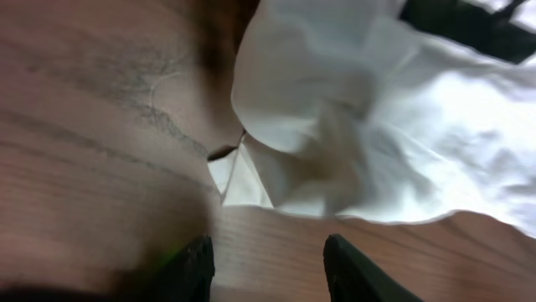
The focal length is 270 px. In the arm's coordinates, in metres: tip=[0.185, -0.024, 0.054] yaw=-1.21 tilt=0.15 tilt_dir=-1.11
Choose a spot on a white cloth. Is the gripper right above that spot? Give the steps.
White cloth: pixel (388, 117)
Going straight down, the gripper lands at: (249, 156)
Gap right in the picture ~ 0.077 m
Gap up in the picture ~ 0.025 m
Picture right, in the arm's axes = (cos(yaw), sin(yaw)) = (cos(-1.21), sin(-1.21)) = (0.353, -0.936)
Picture up, in the arm's axes = (-sin(yaw), cos(yaw)) = (0.936, 0.353)
Move = gap right * picture right + gap up * picture up = 0.077 * (0.353, -0.936) + 0.025 * (0.936, 0.353) = (0.051, -0.063) m
New position = tip + move = (0.185, -0.024) + (0.051, -0.063) = (0.236, -0.087) m
Distance to move = sqrt(0.051**2 + (-0.063)**2) = 0.081 m
Lined up (within 0.02 m)? 0.081 >= 0.02, so no
